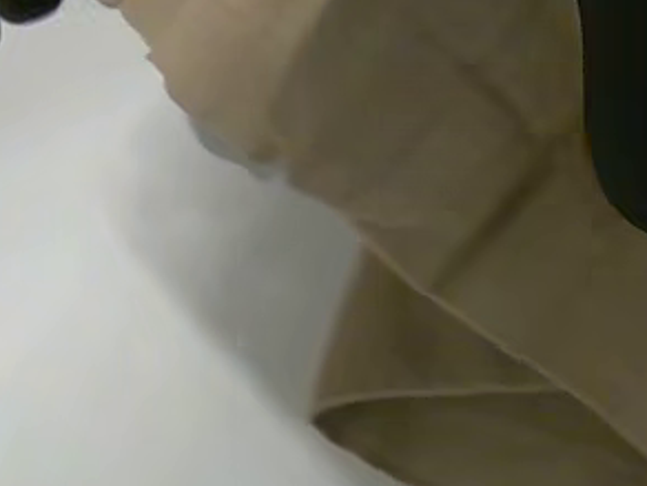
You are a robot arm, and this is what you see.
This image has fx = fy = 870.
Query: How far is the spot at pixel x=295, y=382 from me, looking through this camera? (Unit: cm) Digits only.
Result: 19.9
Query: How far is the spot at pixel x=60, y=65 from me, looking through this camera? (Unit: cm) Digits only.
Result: 37.9
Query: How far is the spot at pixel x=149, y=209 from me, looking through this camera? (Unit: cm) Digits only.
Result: 27.1
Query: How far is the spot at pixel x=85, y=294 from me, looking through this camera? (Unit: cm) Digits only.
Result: 26.8
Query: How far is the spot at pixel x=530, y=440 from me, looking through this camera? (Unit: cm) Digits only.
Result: 16.2
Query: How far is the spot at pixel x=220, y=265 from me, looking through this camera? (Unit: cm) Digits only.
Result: 23.7
